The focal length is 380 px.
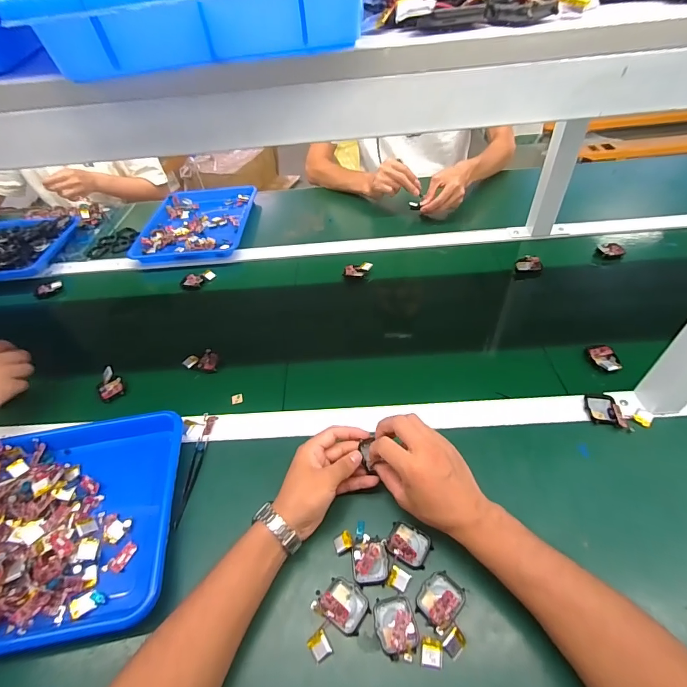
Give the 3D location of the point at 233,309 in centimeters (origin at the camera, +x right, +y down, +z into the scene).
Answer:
(-38.8, -12.1, 135.6)

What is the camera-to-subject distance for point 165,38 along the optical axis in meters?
0.23

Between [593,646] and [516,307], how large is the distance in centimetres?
70.7

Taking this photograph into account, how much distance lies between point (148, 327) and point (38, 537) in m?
0.97

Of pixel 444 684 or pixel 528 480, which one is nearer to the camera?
pixel 444 684

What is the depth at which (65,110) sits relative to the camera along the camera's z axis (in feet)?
0.91

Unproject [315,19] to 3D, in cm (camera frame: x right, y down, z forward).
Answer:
(-1.7, -20.2, 23.9)

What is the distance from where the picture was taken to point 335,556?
0.42m

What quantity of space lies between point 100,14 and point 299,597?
49.7 cm

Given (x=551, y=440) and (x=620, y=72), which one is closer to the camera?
(x=620, y=72)

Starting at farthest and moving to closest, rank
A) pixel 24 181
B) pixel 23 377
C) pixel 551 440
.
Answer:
pixel 24 181
pixel 23 377
pixel 551 440

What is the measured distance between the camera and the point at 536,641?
35.7 centimetres

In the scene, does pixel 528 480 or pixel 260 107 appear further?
pixel 528 480

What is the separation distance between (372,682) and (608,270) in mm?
757

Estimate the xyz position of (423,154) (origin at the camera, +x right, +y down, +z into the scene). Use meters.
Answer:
(0.215, -0.507, 1.031)

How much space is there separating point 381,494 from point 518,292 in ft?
2.06

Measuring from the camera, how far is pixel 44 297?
78.6 cm

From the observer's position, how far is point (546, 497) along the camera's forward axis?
444mm

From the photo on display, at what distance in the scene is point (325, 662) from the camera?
0.37 m

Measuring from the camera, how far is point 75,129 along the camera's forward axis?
0.952 feet

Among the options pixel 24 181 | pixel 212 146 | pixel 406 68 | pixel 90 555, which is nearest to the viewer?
pixel 406 68

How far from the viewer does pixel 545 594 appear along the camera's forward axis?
33.1 cm

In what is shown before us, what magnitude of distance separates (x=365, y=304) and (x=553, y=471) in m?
0.93
